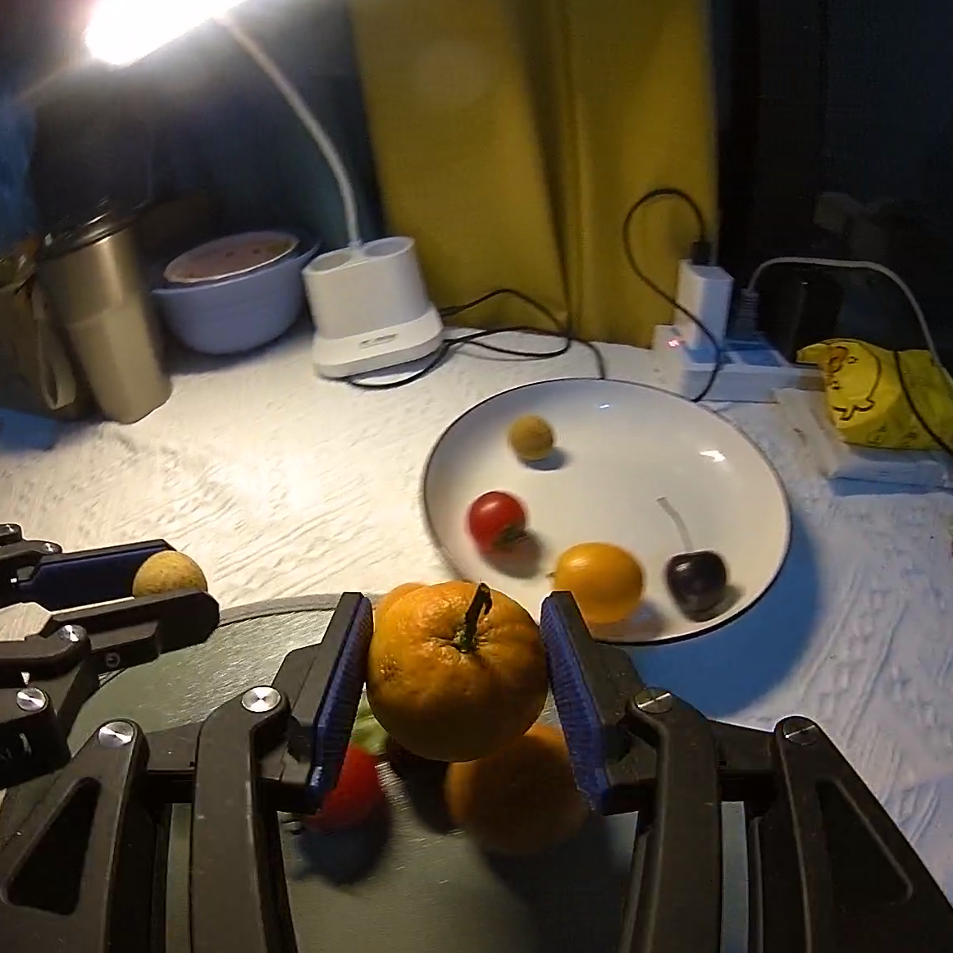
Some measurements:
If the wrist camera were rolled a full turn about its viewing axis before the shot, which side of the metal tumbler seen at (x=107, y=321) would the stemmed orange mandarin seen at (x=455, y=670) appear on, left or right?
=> right
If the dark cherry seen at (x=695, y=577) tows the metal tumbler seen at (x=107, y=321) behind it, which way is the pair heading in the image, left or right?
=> right
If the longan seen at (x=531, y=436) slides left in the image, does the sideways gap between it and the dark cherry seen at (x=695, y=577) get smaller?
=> no
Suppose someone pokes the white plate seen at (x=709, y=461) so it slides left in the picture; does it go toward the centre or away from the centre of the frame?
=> toward the centre
